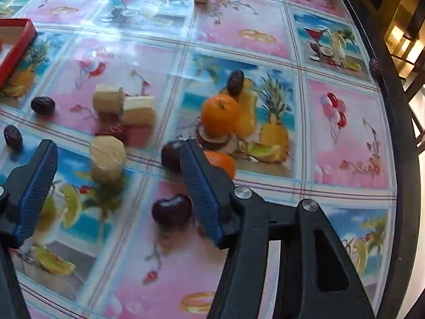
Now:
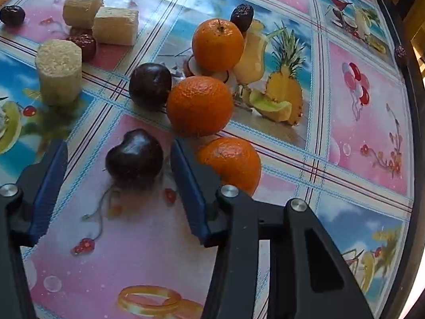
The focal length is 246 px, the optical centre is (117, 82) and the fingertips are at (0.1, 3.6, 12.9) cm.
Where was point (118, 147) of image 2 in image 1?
[159, 203]
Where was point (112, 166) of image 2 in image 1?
[158, 219]
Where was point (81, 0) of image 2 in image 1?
[107, 94]
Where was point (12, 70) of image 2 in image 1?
[58, 156]
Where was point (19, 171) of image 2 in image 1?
[90, 236]
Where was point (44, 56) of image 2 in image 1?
[96, 153]
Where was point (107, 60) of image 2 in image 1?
[136, 139]
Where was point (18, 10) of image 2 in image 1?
[49, 101]
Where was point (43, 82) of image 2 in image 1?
[99, 172]
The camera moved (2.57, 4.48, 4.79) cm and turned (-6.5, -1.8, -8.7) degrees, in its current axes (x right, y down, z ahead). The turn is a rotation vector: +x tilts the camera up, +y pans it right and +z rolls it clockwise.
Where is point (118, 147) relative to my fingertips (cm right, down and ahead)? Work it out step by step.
Match in image 1: (159, 203)
Lens distortion: too large to triangulate
Depth by eye ≈ 11.9 cm
Right of the camera = (x − centre x) × depth / focal length = (118 − 117) × 11.9 / 246 = 0.0 cm
Down from the camera = (y − centre y) × depth / focal length = (147 − 82) × 11.9 / 246 = 3.1 cm
From the fingertips = (right, down, depth) − fingertips = (0.0, 3.1, 11.9) − (0.1, 3.6, 12.9) = (-0.1, -0.5, -1.0) cm
Between the fingers? yes
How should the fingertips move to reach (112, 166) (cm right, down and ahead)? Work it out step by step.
Match in image 1: (158, 219)
Lens distortion: too large to triangulate
Depth by eye ≈ 11.8 cm
Right of the camera ≈ -0.3 cm
Down from the camera ≈ 4.2 cm
From the fingertips = (right, down, depth) − fingertips = (-0.3, 4.2, 11.8) − (0.1, 3.6, 12.9) = (-0.4, 0.6, -1.1) cm
Between the fingers? yes
